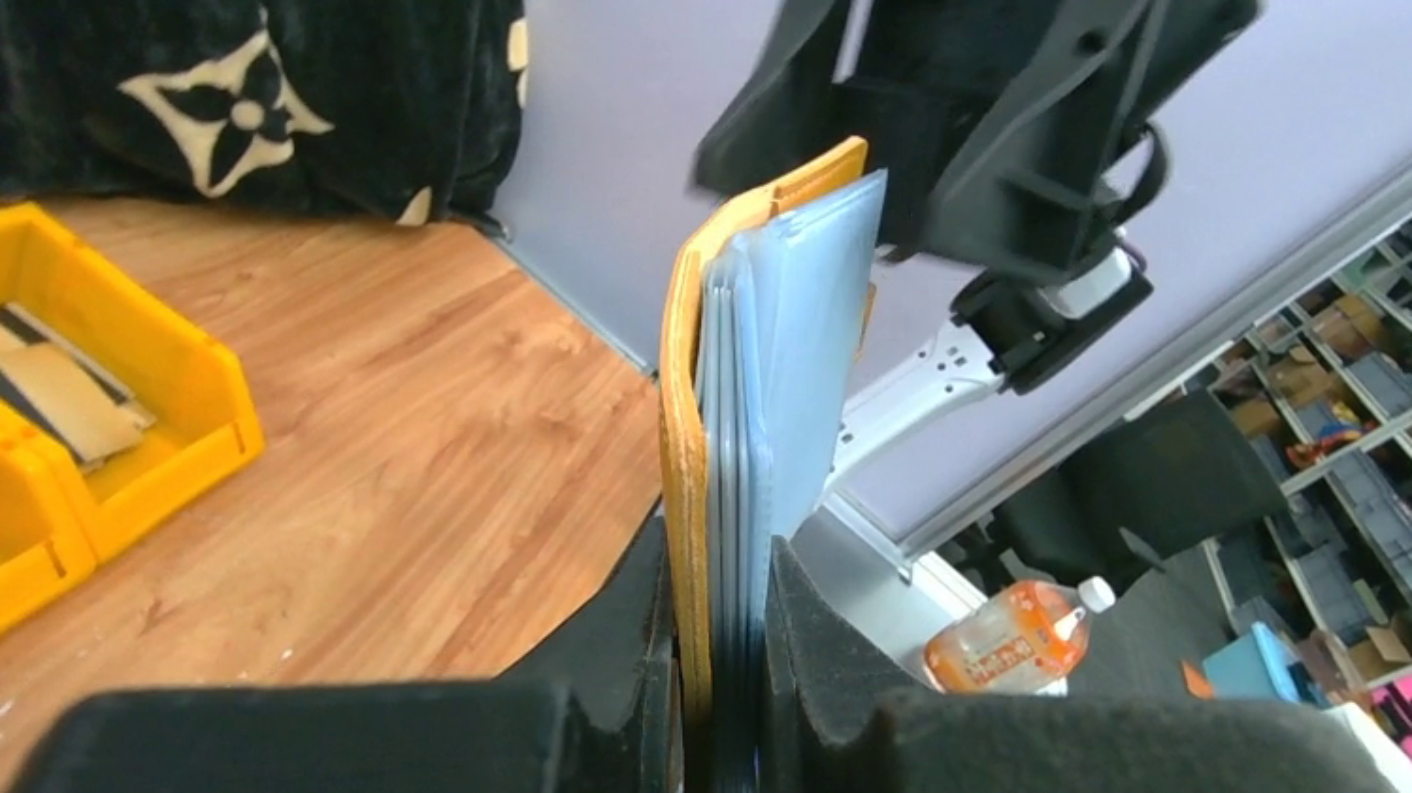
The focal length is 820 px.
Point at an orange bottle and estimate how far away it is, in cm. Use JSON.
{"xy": [1007, 650], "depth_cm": 80.7}
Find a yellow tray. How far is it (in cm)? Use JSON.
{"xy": [2, 258], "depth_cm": 46.0}
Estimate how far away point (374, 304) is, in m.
0.69
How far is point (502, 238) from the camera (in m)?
0.91
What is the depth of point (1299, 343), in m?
5.72
